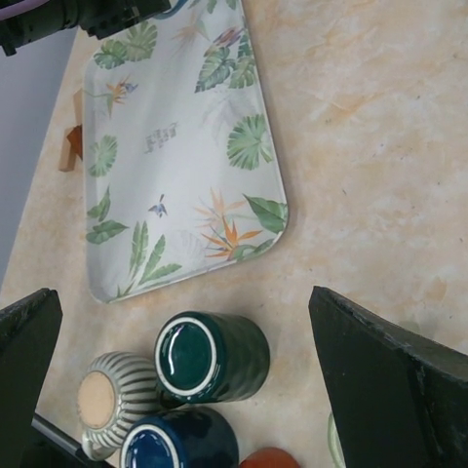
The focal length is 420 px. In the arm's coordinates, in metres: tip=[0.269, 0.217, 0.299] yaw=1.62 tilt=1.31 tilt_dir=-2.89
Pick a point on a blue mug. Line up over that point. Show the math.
Blue mug: at (184, 438)
Spot straight below the gripper: (381, 357)
Offset right in the picture: about -0.161 m
Offset up in the picture: about -0.066 m
Picture right, in the arm's axes = (cos(yaw), sin(yaw)) = (cos(1.62), sin(1.62)) = (-0.049, 0.999)
Picture up, in the arm's axes = (-sin(yaw), cos(yaw)) = (-0.999, -0.049)
Move = offset right * picture right + offset up * picture up = -0.161 * (-0.049, 0.999) + (-0.066) * (-0.999, -0.049) = (0.074, -0.158) m
Goal = tip + move = (0.269, 0.217) + (0.074, -0.158) = (0.343, 0.059) m
Distance to move = sqrt(0.074^2 + (-0.158)^2) = 0.174 m
Lined up already (within 0.02 m)? 0.174 >= 0.02, so no
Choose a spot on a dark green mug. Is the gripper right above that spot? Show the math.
Dark green mug: at (211, 345)
Spot straight below the gripper: (381, 357)
Offset right in the picture: about -0.122 m
Offset up in the picture: about 0.010 m
Picture right, in the arm's axes = (cos(yaw), sin(yaw)) = (cos(1.62), sin(1.62)) = (-0.049, 0.999)
Picture up, in the arm's axes = (-sin(yaw), cos(yaw)) = (-0.999, -0.049)
Move = offset right * picture right + offset up * picture up = -0.122 * (-0.049, 0.999) + 0.010 * (-0.999, -0.049) = (-0.004, -0.122) m
Goal = tip + move = (0.269, 0.217) + (-0.004, -0.122) = (0.265, 0.095) m
Distance to move = sqrt((-0.004)^2 + (-0.122)^2) = 0.122 m
Lined up (within 0.02 m)? 0.122 >= 0.02, so no
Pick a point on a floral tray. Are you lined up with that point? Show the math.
Floral tray: at (187, 200)
Spot straight below the gripper: (381, 357)
Offset right in the picture: about -0.199 m
Offset up in the picture: about 0.202 m
Picture right, in the arm's axes = (cos(yaw), sin(yaw)) = (cos(1.62), sin(1.62)) = (-0.049, 0.999)
Picture up, in the arm's axes = (-sin(yaw), cos(yaw)) = (-0.999, -0.049)
Move = offset right * picture right + offset up * picture up = -0.199 * (-0.049, 0.999) + 0.202 * (-0.999, -0.049) = (-0.192, -0.209) m
Goal = tip + move = (0.269, 0.217) + (-0.192, -0.209) = (0.077, 0.008) m
Distance to move = sqrt((-0.192)^2 + (-0.209)^2) = 0.284 m
Lined up (within 0.02 m)? 0.284 >= 0.02, so no
